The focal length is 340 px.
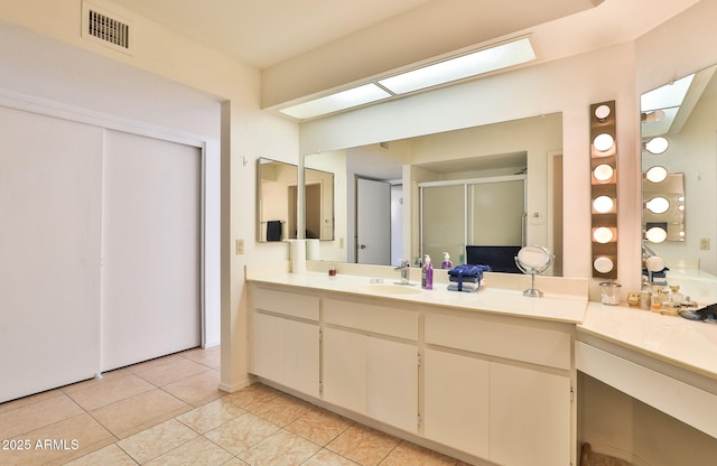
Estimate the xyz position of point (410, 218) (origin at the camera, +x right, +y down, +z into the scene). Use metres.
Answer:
(0.38, -0.10, 2.54)

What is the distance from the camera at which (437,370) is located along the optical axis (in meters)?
1.81

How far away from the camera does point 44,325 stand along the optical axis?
2668 millimetres

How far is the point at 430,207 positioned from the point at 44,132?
3006mm

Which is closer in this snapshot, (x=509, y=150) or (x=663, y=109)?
(x=663, y=109)

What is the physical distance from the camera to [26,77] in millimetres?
2236

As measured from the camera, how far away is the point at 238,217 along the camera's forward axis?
2.68m

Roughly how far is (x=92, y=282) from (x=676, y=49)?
4201 mm

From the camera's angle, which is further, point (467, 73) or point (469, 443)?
point (467, 73)

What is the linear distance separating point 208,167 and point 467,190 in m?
2.81

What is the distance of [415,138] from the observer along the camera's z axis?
250 centimetres

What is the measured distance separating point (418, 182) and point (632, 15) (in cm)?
139

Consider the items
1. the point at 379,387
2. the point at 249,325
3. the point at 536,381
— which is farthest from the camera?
the point at 249,325

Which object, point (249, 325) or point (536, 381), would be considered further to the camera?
point (249, 325)

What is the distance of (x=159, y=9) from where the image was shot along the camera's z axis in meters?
2.00

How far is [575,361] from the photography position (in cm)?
150

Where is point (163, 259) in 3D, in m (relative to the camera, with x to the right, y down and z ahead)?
(-1.95, 0.26, 3.45)

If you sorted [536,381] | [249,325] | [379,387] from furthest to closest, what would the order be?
1. [249,325]
2. [379,387]
3. [536,381]

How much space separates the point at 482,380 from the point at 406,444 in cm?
65

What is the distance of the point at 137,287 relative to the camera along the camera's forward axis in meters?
3.26

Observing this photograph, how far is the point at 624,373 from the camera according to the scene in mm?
1336

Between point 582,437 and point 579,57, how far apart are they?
207 centimetres

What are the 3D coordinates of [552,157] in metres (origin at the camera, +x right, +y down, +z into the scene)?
(1.14, -0.44, 2.03)
